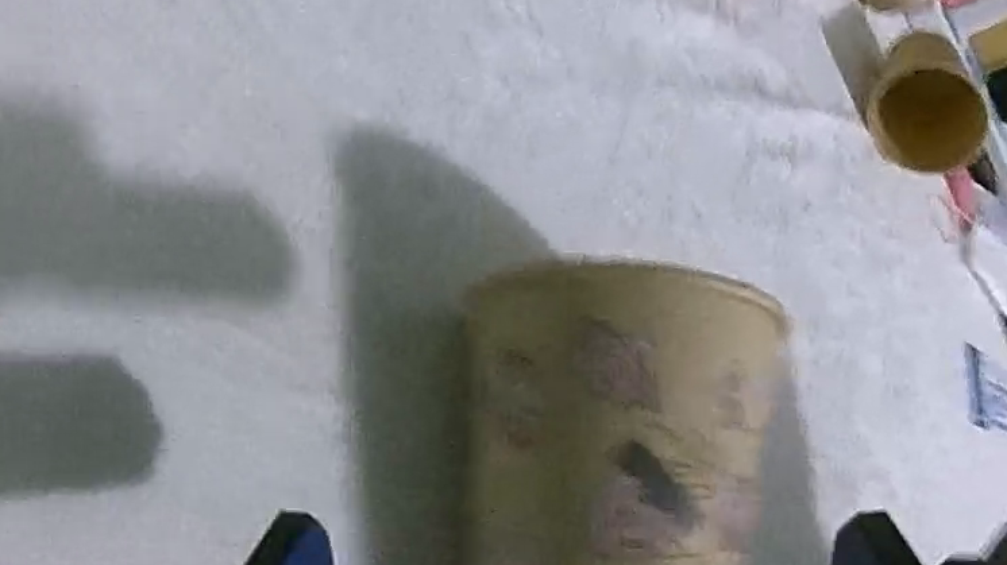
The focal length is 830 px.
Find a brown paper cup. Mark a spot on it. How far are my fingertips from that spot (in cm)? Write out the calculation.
Where the fingertips would meet: pixel (577, 521), depth ≈ 13.1 cm
Brown paper cup: pixel (622, 382), depth ≈ 15.4 cm
Ahead = object depth − fingertip depth = 15.4 − 13.1 = 2.3 cm
Right of the fingertips ≈ 0.8 cm
Down from the fingertips ≈ -2.0 cm
Distance = √(ahead² + right² + down²) = √(2.3² + 0.8² + (-2.0)²) = 3.2 cm
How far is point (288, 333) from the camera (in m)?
0.166
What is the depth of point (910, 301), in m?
0.437
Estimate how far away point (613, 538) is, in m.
0.152
